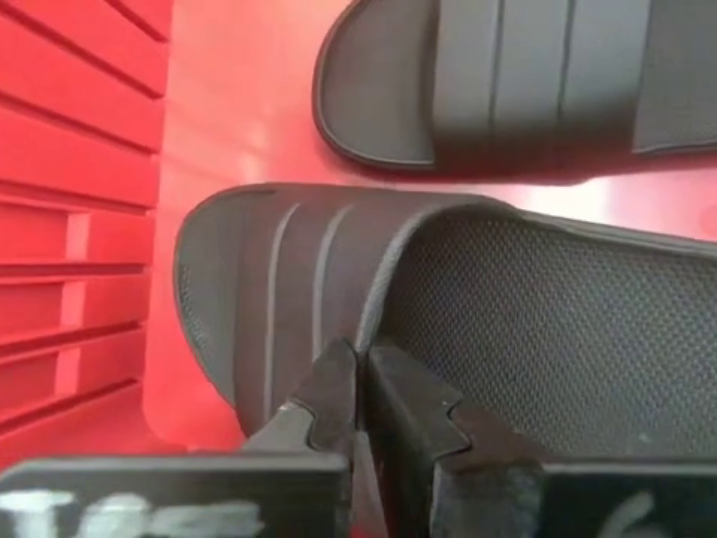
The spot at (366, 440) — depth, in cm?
roughly 9.3 cm
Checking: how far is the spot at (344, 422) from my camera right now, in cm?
roughly 6.6 cm
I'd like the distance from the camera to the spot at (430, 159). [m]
roughly 0.223 m
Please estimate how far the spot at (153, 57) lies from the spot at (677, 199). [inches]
roughly 10.6 in
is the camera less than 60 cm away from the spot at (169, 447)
yes
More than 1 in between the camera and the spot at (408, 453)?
yes
